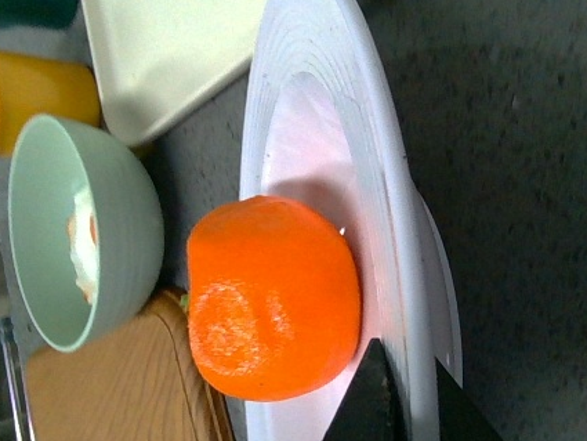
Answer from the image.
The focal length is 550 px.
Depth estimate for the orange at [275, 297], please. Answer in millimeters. 143
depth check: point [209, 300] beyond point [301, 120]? No
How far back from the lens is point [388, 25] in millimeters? 203
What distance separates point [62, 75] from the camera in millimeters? 375
